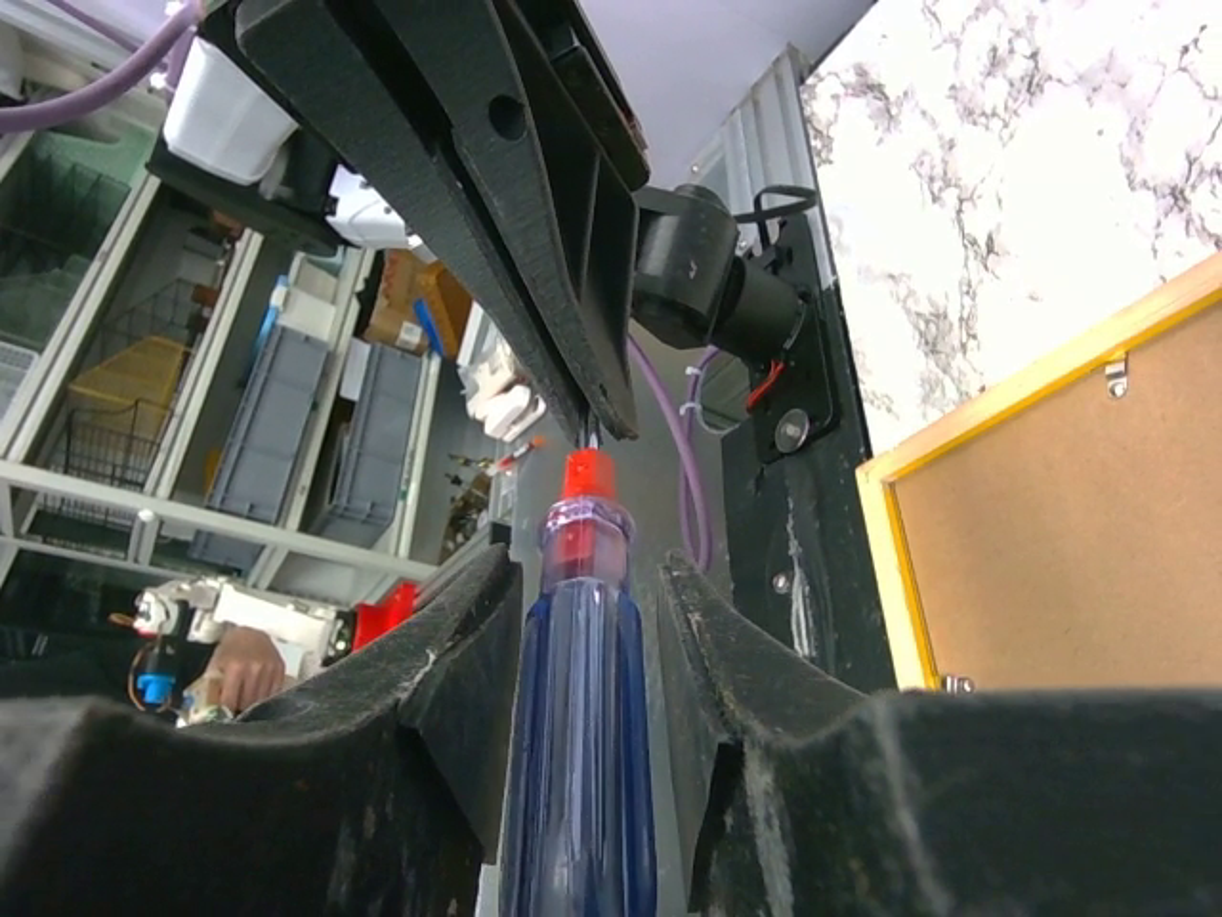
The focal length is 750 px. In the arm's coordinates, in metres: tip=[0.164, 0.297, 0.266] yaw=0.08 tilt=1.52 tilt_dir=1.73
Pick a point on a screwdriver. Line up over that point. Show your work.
Screwdriver: at (579, 831)
Going straight down, the gripper lands at: (587, 562)
Error right in the picture ≈ 0.023 m
Error up in the picture ≈ -0.053 m
Picture right, in the arm's axes = (cos(yaw), sin(yaw)) = (cos(0.08), sin(0.08)) = (0.997, 0.080)
Picture up, in the arm's axes = (-sin(yaw), cos(yaw)) = (-0.080, 0.997)
Move = error right * picture right + error up * picture up = 0.023 * (0.997, 0.080) + (-0.053) * (-0.080, 0.997) = (0.027, -0.051) m
Target = tip + move = (0.164, 0.297) + (0.027, -0.051) = (0.191, 0.246) m
Distance to move = sqrt(0.027^2 + (-0.051)^2) = 0.058 m
Lined up already (within 0.02 m)? 0.058 >= 0.02, so no
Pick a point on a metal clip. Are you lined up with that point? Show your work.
Metal clip: at (1117, 371)
Going straight down, the gripper lands at: (587, 562)
Error right in the picture ≈ 0.037 m
Error up in the picture ≈ 0.141 m
Picture right, in the arm's axes = (cos(yaw), sin(yaw)) = (cos(0.08), sin(0.08)) = (0.997, 0.080)
Picture up, in the arm's axes = (-sin(yaw), cos(yaw)) = (-0.080, 0.997)
Move = error right * picture right + error up * picture up = 0.037 * (0.997, 0.080) + 0.141 * (-0.080, 0.997) = (0.026, 0.144) m
Target = tip + move = (0.164, 0.297) + (0.026, 0.144) = (0.190, 0.441) m
Distance to move = sqrt(0.026^2 + 0.144^2) = 0.146 m
Lined up (within 0.02 m)? 0.146 >= 0.02, so no
